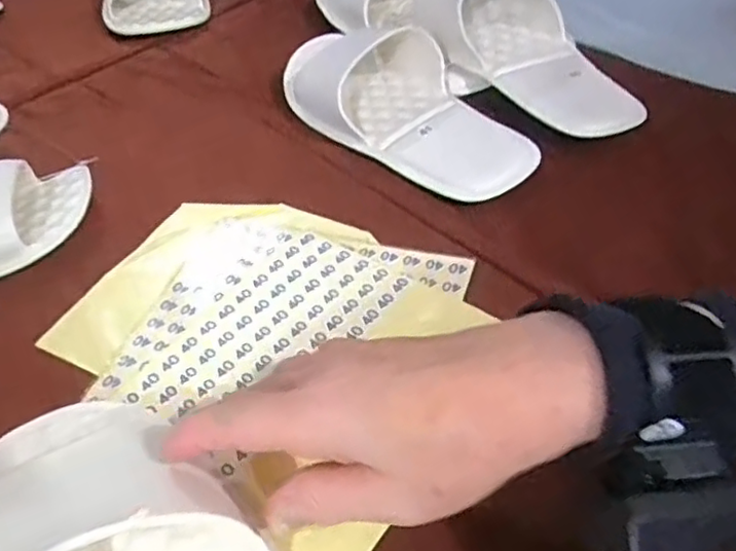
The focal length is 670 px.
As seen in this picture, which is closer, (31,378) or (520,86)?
(31,378)

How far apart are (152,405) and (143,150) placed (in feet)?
0.783

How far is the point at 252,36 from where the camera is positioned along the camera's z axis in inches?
25.88

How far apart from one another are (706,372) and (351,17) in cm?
48.4

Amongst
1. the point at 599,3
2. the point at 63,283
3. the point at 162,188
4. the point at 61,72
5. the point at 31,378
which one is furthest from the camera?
the point at 599,3

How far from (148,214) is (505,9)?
0.339 metres

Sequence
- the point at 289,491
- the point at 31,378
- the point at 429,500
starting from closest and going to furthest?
the point at 429,500, the point at 289,491, the point at 31,378

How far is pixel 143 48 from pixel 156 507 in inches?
20.23

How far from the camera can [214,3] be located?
70.3 centimetres

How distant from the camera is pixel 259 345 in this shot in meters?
0.358

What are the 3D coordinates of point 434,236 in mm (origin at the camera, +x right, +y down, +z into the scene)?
(41, -24, 420)

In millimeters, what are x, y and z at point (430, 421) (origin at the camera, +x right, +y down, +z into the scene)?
(20, 48, 219)

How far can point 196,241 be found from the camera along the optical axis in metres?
0.430

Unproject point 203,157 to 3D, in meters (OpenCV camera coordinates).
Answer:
(-0.122, -0.087, 0.497)

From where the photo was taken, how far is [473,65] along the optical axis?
518 mm

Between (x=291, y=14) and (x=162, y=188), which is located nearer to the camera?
(x=162, y=188)

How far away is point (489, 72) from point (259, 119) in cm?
18.1

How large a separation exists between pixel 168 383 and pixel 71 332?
80 millimetres

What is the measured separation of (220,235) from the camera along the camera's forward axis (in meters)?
0.429

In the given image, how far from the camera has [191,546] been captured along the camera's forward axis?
0.909 feet

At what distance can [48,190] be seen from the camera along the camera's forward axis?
0.466 metres

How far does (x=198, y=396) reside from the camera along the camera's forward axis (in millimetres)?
340

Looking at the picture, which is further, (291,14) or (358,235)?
(291,14)
